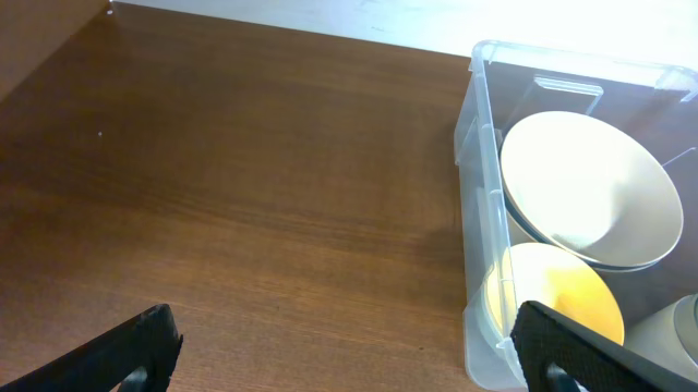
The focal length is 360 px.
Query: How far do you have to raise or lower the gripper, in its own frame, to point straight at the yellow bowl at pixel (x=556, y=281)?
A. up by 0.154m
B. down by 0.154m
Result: B. down by 0.154m
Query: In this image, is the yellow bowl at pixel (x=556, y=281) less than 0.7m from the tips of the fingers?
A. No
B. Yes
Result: B. Yes
